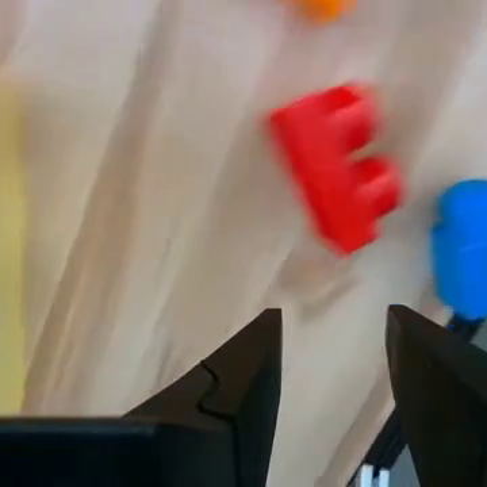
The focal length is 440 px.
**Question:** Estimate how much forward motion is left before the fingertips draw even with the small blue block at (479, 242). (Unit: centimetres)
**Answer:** 8.1 cm

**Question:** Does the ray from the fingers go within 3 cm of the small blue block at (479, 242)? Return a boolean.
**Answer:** False

